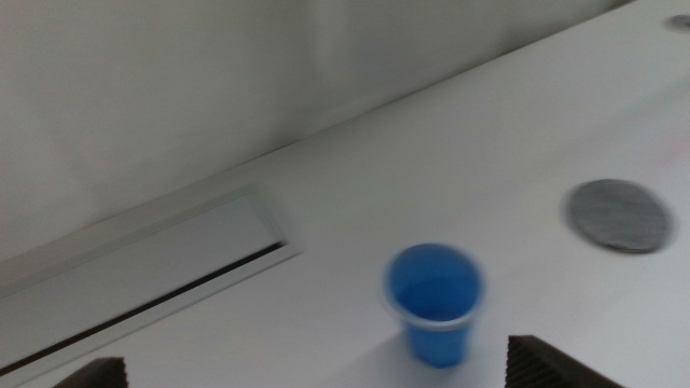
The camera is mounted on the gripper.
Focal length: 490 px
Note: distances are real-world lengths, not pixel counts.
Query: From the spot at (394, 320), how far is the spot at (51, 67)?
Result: My estimate is 350 millimeters.
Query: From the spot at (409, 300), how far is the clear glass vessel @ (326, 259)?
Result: This photo doesn't show any clear glass vessel.
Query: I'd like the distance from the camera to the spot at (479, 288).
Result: Looks like 328 millimeters.
